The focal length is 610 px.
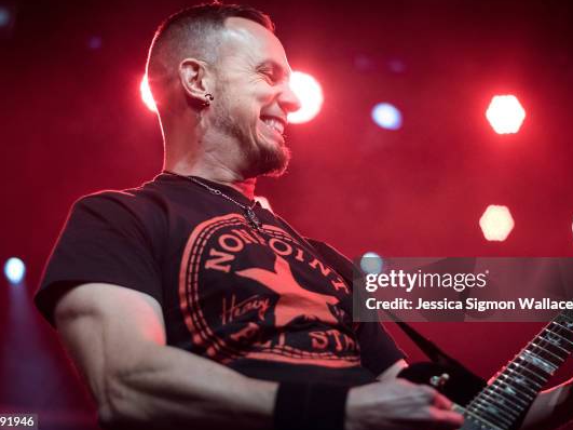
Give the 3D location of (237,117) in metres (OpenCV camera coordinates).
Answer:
(-0.19, -0.38, 2.39)

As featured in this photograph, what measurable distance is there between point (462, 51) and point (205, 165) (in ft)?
9.11

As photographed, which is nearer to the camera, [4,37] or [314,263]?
[314,263]

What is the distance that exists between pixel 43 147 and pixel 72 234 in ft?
9.14

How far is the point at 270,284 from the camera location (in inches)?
69.8

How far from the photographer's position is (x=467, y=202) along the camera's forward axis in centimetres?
428

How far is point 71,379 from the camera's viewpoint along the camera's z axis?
4.24 metres

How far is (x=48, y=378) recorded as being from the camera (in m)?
4.22

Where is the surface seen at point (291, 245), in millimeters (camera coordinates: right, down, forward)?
(18, 105, 2088)

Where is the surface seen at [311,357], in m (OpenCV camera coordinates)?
(0.07, 0.39, 1.67)

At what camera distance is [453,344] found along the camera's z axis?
13.6 ft

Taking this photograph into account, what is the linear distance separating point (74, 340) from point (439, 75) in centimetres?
358

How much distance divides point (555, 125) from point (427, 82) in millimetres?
940

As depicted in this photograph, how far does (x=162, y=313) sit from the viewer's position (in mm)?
1648

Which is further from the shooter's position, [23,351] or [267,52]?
[23,351]

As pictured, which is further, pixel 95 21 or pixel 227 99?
pixel 95 21

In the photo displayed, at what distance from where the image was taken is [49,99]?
13.8ft

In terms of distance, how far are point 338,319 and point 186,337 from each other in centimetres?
50

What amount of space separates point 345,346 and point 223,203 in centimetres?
64

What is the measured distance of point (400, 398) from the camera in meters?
1.27

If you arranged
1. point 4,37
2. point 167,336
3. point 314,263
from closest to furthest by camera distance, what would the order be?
point 167,336
point 314,263
point 4,37

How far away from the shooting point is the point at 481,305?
308 cm

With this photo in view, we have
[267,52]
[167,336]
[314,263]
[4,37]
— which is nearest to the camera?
[167,336]
